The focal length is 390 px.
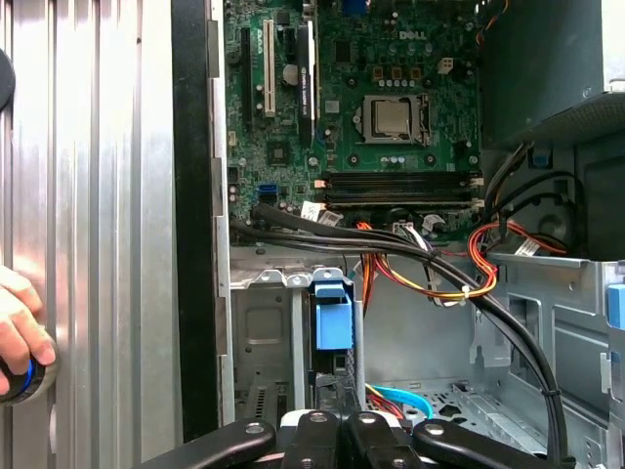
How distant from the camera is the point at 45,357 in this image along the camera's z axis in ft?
1.115

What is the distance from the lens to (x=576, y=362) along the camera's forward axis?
0.255m

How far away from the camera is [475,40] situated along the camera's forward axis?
37.3cm

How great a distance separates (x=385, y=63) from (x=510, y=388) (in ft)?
1.046

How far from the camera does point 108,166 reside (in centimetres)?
37.0

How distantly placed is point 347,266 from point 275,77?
0.616 ft

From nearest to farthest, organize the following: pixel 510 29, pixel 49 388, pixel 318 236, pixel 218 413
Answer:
pixel 218 413 < pixel 318 236 < pixel 510 29 < pixel 49 388

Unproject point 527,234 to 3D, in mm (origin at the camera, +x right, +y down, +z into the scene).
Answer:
(187, -4, 334)

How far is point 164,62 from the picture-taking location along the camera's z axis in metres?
0.373

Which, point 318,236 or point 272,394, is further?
point 272,394

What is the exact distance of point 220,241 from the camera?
210mm

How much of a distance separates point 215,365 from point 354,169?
0.230 meters

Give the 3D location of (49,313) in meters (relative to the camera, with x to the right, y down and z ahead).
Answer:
(-0.251, 0.070, 0.364)

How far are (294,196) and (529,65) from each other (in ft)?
0.731

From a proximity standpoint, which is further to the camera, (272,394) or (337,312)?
(272,394)

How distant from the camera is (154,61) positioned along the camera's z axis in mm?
372

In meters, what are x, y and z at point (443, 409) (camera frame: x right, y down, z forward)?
(0.118, 0.154, 0.346)

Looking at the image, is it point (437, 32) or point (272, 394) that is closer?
point (272, 394)

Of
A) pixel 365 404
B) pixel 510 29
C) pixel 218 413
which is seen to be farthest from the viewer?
pixel 510 29

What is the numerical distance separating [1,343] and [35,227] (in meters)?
0.111

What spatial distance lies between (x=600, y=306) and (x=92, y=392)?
0.424 m

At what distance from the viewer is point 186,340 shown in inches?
7.95

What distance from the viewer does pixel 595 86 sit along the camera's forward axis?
0.802ft
